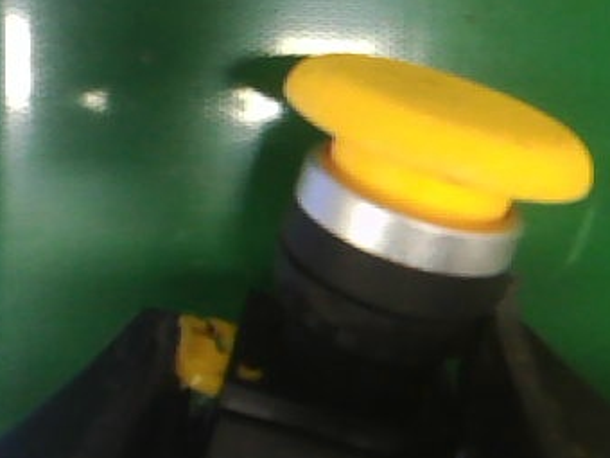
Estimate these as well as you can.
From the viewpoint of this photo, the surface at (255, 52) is 0.139 meters away.
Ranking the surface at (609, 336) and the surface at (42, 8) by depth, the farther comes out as the surface at (609, 336).
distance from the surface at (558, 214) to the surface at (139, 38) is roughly 0.076 meters
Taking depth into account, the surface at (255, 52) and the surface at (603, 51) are 0.058 meters apart.
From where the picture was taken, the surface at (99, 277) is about 0.142 meters away.
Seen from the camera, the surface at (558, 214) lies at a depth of 0.150 meters.
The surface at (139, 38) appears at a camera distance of 0.136 meters.
